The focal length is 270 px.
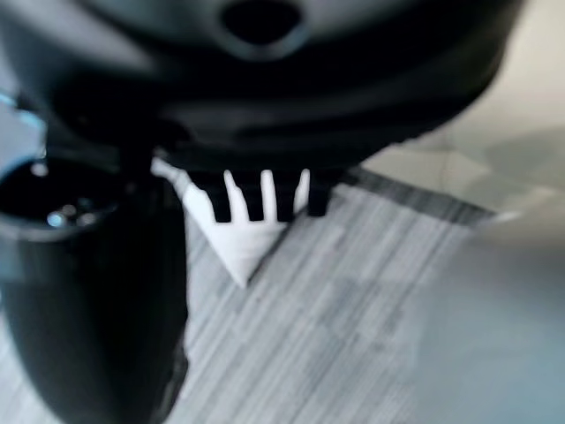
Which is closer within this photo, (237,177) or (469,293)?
(237,177)

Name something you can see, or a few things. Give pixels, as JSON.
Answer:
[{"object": "cream cushion", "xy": [231, 238]}]

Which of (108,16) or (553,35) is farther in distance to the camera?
(553,35)

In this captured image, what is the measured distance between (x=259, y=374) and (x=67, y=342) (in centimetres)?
77.8

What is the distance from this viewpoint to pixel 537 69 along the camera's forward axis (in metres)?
0.202

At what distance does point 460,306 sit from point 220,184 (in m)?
0.173

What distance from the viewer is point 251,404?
2.399ft

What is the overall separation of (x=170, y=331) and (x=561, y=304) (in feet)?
0.594

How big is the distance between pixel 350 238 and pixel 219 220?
57.8 centimetres

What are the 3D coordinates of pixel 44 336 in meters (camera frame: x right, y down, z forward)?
(-0.055, 0.027, 0.061)

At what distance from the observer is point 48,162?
62 mm

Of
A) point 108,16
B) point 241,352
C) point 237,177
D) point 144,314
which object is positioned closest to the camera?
point 108,16

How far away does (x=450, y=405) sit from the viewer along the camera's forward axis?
160 mm

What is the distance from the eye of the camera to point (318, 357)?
654 millimetres

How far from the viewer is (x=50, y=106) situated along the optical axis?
0.171ft

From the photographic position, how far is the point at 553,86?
0.198 metres

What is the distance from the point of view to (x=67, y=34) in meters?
0.040

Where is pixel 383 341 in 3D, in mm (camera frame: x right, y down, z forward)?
(222, 263, 583)
